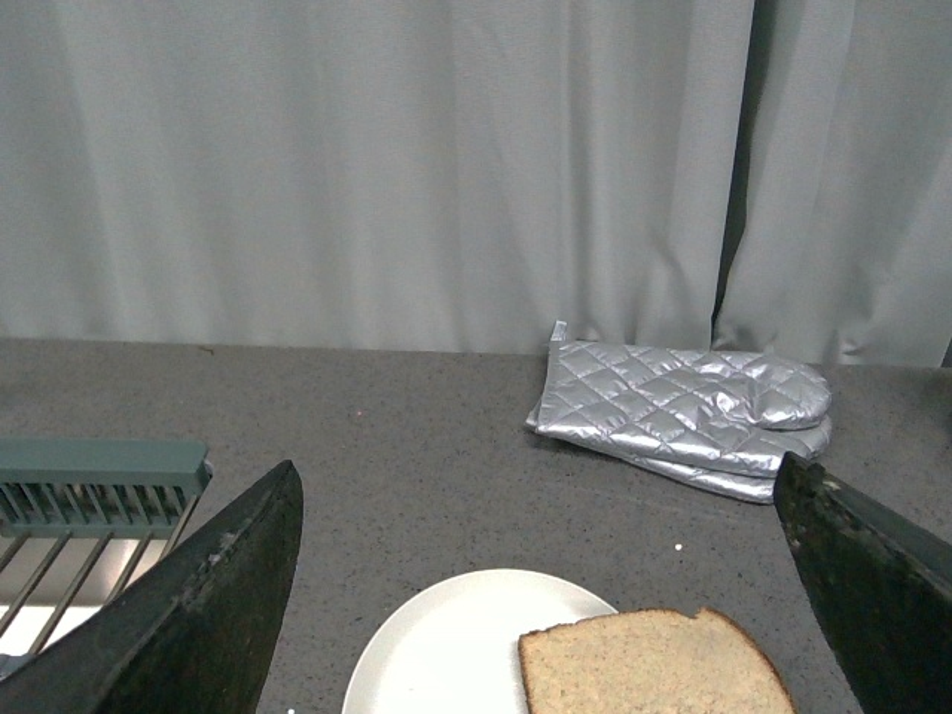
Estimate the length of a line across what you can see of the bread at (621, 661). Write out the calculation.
Physical size ≈ 13.5 cm
Edges: (521, 661), (769, 661)
Size in the image = 769 − 521 = 248 px
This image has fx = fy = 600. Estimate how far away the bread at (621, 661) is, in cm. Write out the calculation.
Depth = focal length × physical size / size in the image = 600 × 13.5 / 248 = 32.7 cm
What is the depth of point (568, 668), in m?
0.333
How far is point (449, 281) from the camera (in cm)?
60.3
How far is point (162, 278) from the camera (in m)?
0.609
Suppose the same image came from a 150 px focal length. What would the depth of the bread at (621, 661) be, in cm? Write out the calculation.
Depth = focal length × physical size / size in the image = 150 × 13.5 / 248 = 8.2 cm
